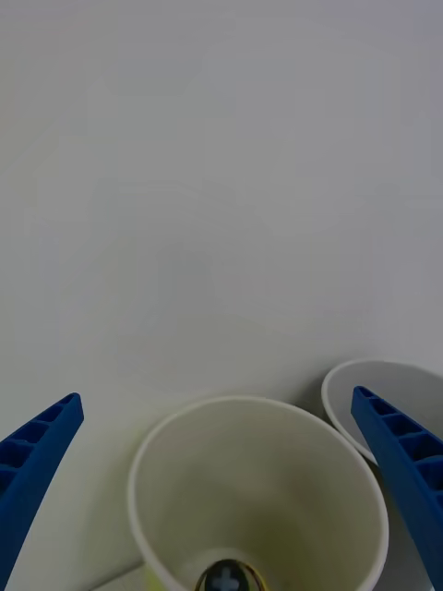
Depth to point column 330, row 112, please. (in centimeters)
Depth: 34.6 centimetres.
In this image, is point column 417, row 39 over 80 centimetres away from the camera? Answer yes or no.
no
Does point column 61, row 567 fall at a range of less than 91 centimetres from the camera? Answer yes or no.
yes
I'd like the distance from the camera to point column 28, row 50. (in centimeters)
Roughly 22.1 centimetres from the viewpoint.
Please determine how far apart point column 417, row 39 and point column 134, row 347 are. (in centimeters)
About 41.6 centimetres.
